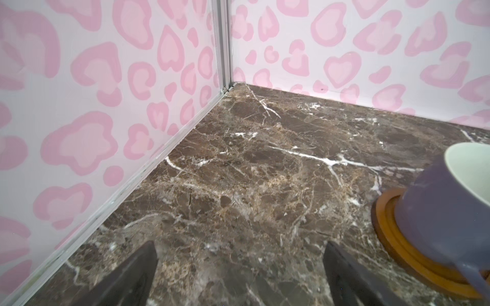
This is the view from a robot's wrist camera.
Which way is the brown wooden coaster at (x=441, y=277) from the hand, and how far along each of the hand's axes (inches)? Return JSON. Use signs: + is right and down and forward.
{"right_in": 7.7, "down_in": 3.4, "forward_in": 1.3}
